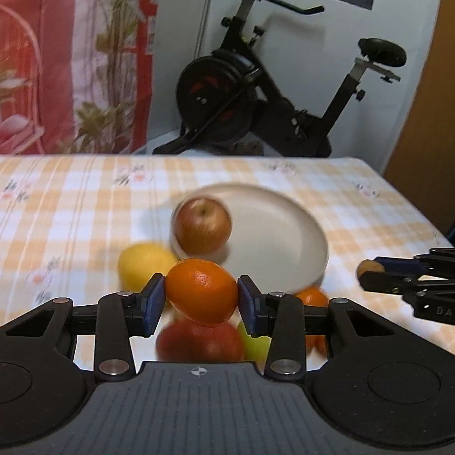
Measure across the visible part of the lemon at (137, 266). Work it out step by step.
Physical span ≈ 5.3 cm
Edges: (119, 278), (166, 248)
Span in pixels = sqrt((166 - 119)^2 + (278 - 248)^2) = 56 px
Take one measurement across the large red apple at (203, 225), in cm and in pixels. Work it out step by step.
Physical span ≈ 6.2 cm
Edges: (173, 225), (231, 225)
Span in pixels = 231 - 173 = 58 px
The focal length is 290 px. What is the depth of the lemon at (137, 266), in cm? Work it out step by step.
Distance = focal length * physical span / span in pixels = 290 * 5.3 / 56 = 27.4 cm
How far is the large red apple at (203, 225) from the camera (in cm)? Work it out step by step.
Distance = focal length * physical span / span in pixels = 290 * 6.2 / 58 = 31.0 cm
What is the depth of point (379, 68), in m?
0.888
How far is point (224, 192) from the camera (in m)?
0.413
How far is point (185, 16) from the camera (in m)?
1.339
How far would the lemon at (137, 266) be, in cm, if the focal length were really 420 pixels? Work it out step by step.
Distance = focal length * physical span / span in pixels = 420 * 5.3 / 56 = 39.8 cm
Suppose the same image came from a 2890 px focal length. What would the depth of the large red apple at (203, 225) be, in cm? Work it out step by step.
Distance = focal length * physical span / span in pixels = 2890 * 6.2 / 58 = 308.9 cm
